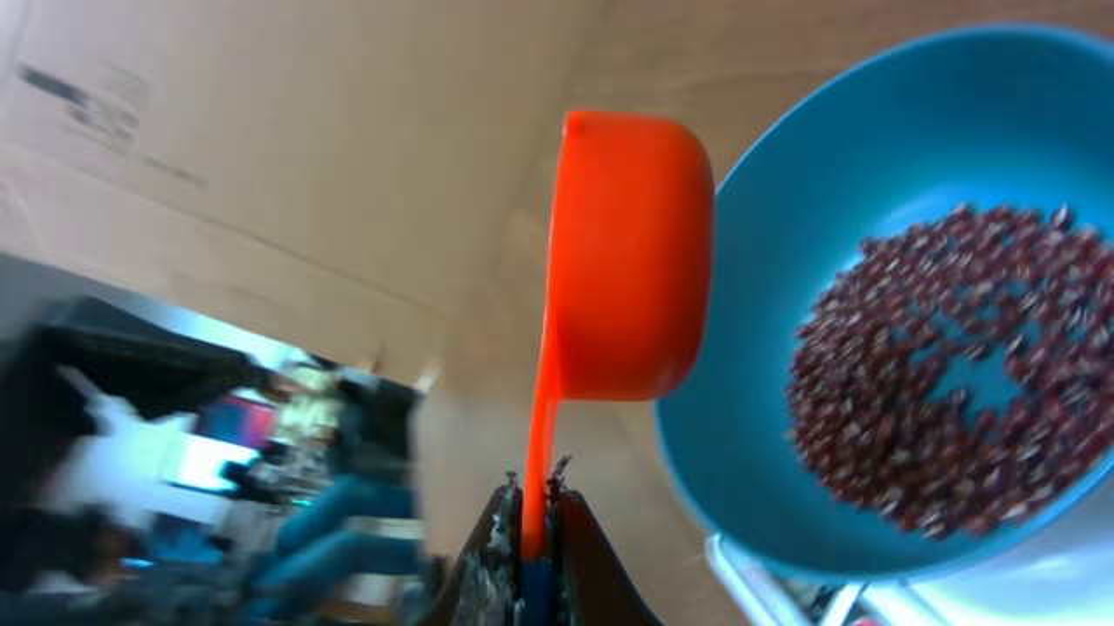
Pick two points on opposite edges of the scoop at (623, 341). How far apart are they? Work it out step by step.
True size ≈ 2.8 cm
Endpoints: (543, 333), (697, 349)
Apparent size = √((697 − 543)² + (349 − 333)²) = 155 px
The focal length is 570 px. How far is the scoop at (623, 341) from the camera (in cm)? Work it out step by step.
Distance from the camera = focal length × true size ÷ apparent size = 570 × 2.8 ÷ 155 = 10.3 cm
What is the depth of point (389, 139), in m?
0.88
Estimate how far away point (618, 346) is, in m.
0.10
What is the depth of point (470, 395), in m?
0.79
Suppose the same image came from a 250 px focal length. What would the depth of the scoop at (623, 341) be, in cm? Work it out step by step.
Distance from the camera = focal length × true size ÷ apparent size = 250 × 2.8 ÷ 155 = 4.5 cm
